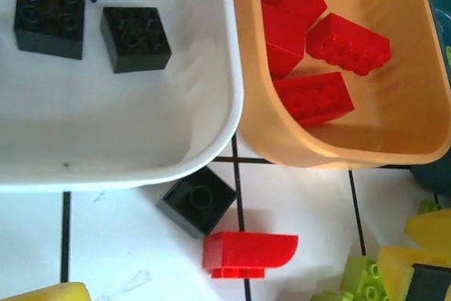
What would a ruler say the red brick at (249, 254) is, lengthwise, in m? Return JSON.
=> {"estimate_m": 0.051}
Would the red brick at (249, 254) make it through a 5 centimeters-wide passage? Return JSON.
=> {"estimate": true}
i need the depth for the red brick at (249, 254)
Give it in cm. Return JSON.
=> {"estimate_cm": 19.2}
